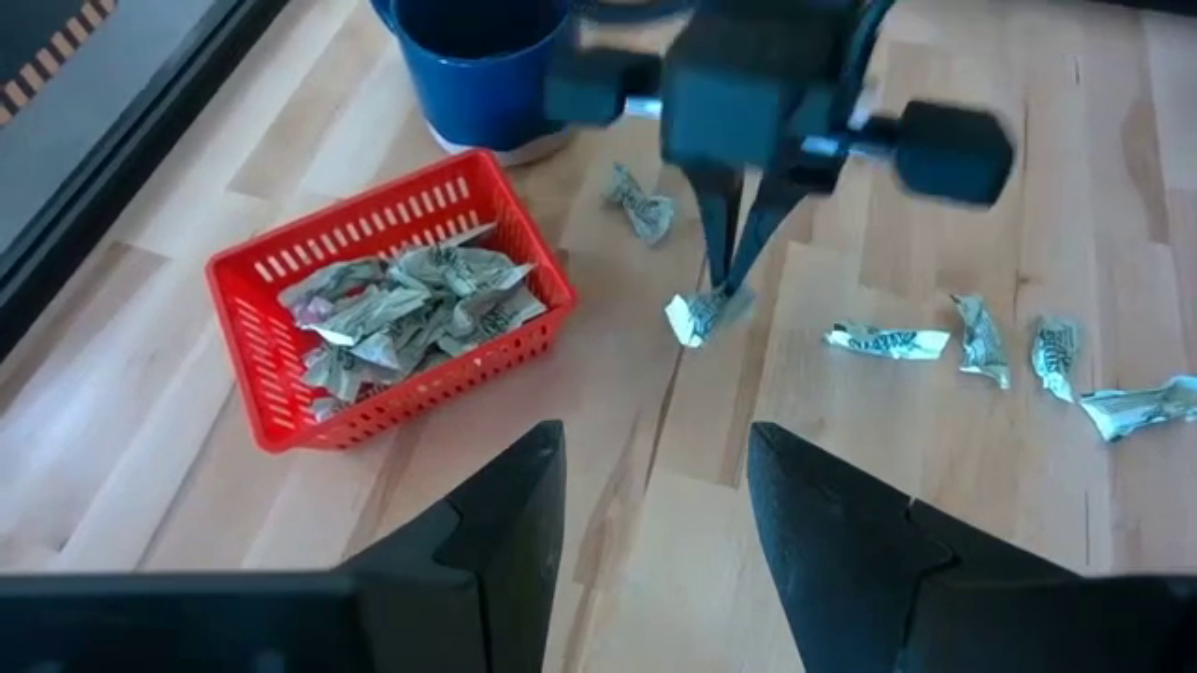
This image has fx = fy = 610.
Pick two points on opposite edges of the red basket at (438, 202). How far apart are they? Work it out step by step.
Real size ≈ 15.0 cm
Edges: (237, 370), (543, 240)
Size in pixels = √((543 - 237)² + (370 - 240)²) = 332 px
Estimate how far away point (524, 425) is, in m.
0.315
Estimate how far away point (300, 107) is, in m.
0.413
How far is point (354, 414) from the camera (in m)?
0.266
